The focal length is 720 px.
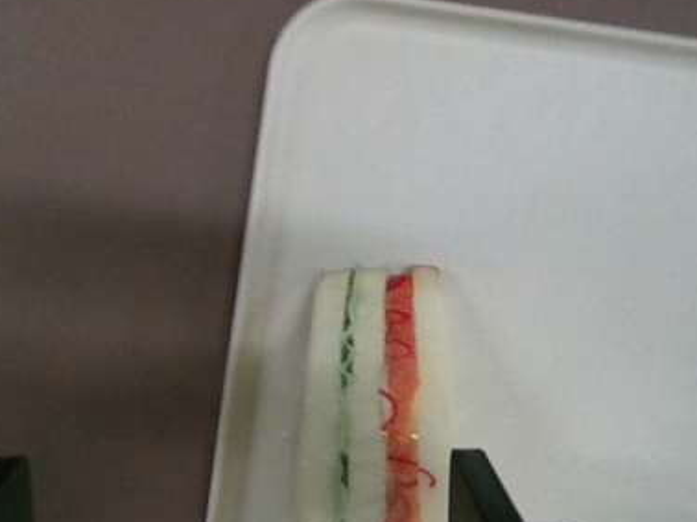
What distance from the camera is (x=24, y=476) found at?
5.74 inches

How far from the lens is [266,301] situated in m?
0.292

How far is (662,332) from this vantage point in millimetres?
289

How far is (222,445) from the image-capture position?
0.981 ft

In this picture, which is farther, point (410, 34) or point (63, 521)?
point (63, 521)

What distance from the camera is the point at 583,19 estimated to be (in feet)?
0.912

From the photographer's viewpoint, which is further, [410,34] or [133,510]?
[133,510]

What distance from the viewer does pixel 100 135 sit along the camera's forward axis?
11.39 inches

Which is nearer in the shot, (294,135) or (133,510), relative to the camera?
(294,135)

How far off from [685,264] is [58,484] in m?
0.273

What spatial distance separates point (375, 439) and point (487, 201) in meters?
0.123

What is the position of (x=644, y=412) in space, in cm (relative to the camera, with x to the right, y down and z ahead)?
(11.9, 6.1, 29.2)

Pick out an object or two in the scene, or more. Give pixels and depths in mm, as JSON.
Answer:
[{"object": "sandwich", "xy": [377, 458], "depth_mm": 195}, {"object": "tray", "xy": [637, 190], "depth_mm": 283}]

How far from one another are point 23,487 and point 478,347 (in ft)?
0.618

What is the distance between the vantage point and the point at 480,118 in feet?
0.926

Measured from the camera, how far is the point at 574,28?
0.278 m

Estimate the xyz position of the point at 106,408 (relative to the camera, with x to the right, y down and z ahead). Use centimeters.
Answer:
(-10.1, 6.1, 30.1)
